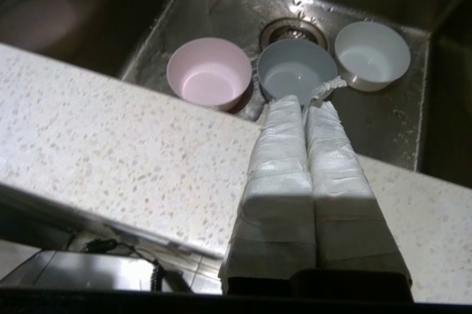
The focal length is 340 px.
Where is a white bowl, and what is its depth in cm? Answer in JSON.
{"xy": [372, 55], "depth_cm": 55.9}
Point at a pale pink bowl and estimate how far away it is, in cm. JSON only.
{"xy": [208, 72], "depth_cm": 53.0}
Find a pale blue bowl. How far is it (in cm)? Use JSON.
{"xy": [296, 69], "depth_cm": 54.2}
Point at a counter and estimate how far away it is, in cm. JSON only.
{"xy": [90, 138], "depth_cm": 24.0}
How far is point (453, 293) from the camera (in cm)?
20.8
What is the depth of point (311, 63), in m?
0.53
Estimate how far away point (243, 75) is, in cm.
50.7
